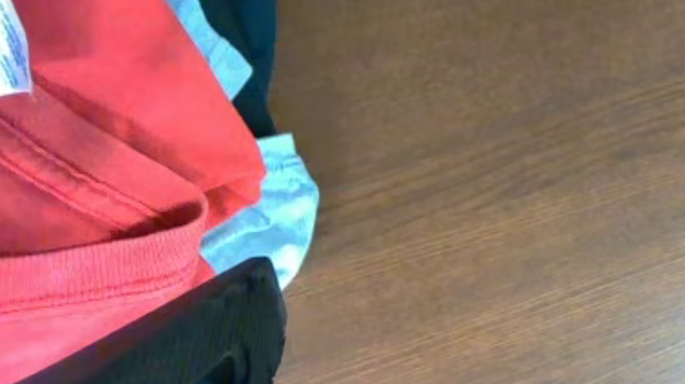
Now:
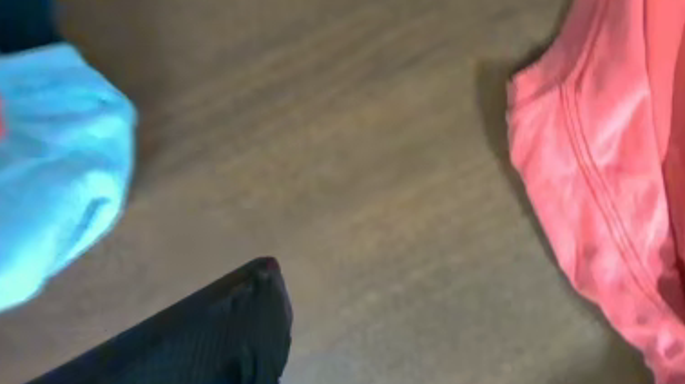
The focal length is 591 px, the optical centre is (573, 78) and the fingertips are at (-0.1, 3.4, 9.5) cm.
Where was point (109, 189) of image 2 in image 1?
[292, 261]
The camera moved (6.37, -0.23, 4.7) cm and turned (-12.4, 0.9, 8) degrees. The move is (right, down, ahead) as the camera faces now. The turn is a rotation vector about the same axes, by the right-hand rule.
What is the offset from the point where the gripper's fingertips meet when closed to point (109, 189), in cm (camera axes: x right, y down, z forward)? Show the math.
In image 1: (292, 261)
Lens distortion: small
Corrected for the turn = (292, 261) rotated by (12.4, -0.9, -8) degrees = (313, 165)
Disparity in x = 313 - 109 = 204 px
Pixels from centre = 313 - 573 = -260 px
Depth = (focal length · move right - pixels from centre · move ahead) / disparity = (591 · 6.37 - (-260) · 4.7) / 204 = (3764.67 - (-1222)) / 204 = 4986.67 / 204 = 24.4 cm
Right of the camera ≈ -19.4 cm
Down from the camera ≈ 4.6 cm
From the fingertips = (right, down, depth) - fingertips = (-19.4, 4.6, 24.4) - (-0.1, 3.4, 9.5) = (-19.3, 1.2, 14.9) cm
Is that point where the fingertips would close? no
